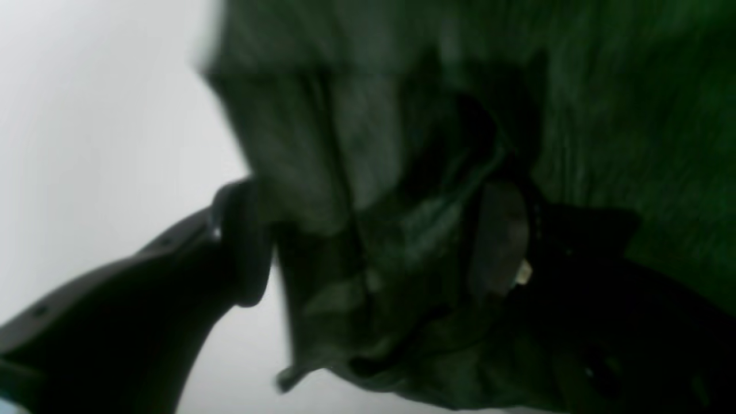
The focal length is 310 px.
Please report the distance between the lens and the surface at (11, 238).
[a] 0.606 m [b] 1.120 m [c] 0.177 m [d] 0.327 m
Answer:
[c] 0.177 m
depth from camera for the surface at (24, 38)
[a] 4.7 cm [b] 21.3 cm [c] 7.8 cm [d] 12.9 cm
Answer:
[d] 12.9 cm
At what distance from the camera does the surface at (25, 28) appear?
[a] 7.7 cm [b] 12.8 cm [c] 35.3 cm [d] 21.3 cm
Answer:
[b] 12.8 cm
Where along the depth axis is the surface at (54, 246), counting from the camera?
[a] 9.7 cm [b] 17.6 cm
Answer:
[b] 17.6 cm
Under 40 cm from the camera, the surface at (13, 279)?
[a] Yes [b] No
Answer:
[a] Yes
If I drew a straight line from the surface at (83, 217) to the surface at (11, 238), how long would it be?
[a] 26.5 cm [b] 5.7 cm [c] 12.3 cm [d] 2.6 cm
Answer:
[b] 5.7 cm
